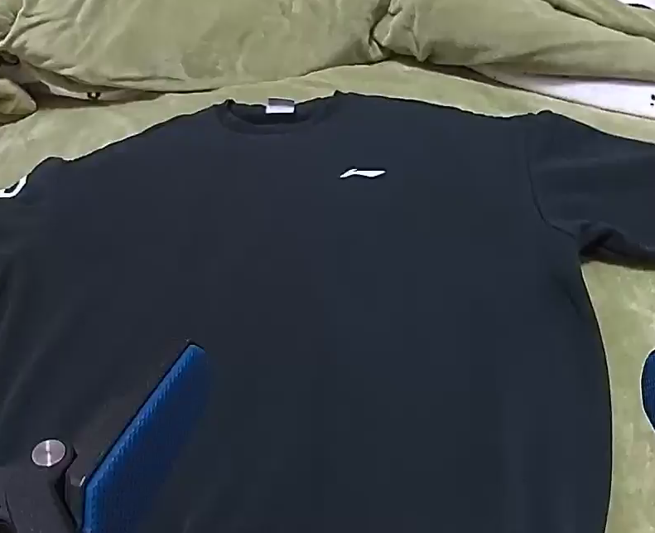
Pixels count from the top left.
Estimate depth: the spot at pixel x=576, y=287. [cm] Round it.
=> The depth is 36 cm.
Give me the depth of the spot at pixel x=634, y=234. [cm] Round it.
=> Somewhere near 39 cm.
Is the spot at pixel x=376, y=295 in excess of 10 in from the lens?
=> Yes.
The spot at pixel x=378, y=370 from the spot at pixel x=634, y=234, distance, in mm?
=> About 256 mm apart.
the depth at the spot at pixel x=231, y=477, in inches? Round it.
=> It's 12 in away.
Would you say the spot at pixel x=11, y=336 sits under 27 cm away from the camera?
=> No.
